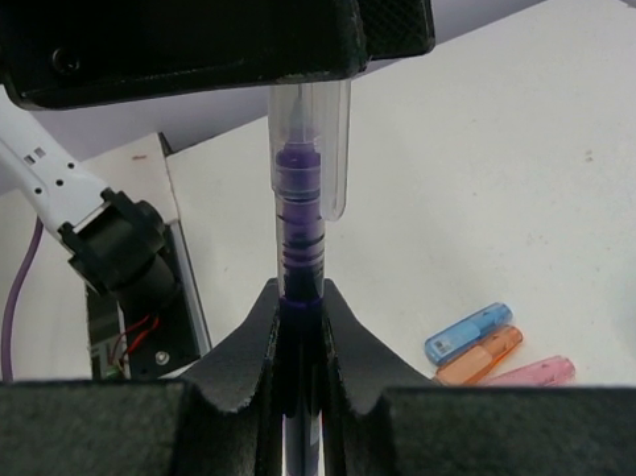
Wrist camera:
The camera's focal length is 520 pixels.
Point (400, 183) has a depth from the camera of 0.610 m.
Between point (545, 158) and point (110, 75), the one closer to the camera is point (110, 75).
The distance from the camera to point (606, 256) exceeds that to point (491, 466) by 0.466 m.
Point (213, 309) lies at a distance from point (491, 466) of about 0.540 m.
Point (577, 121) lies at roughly 0.613 m from the camera.
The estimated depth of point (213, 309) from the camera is 0.555 m.
